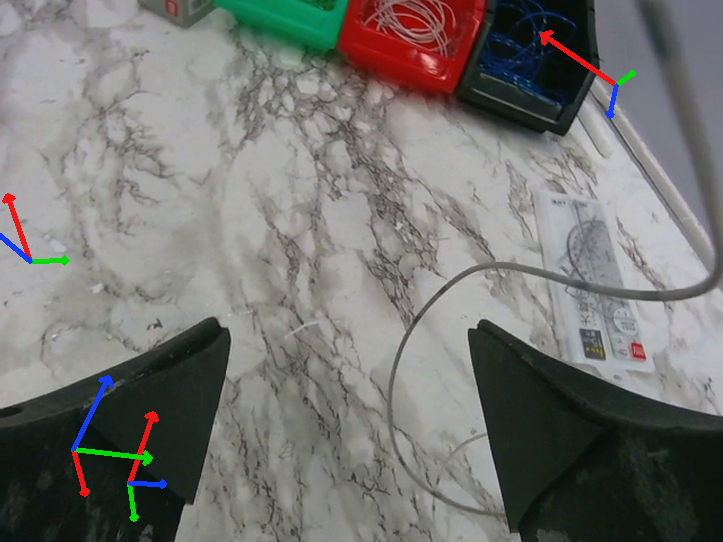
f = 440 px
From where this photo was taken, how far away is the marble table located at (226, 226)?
33.0 cm.
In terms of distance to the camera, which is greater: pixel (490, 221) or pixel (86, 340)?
Pixel (490, 221).
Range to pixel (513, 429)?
10.6 cm.
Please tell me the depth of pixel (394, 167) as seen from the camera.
39.9 cm.
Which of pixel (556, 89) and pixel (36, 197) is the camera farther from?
Pixel (556, 89).
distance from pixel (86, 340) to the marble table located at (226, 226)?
11.9 cm.
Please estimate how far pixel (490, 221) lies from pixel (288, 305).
19.8 cm.
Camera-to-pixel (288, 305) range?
31.1 cm.
